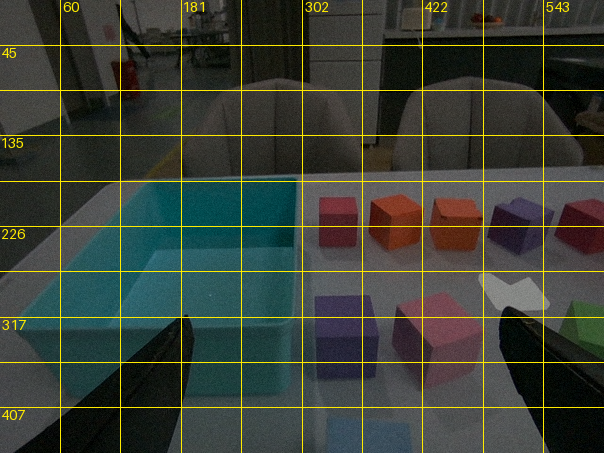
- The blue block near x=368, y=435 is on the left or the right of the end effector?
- Right, that's it.
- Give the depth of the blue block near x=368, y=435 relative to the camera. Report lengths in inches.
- Close to 10.5 inches.
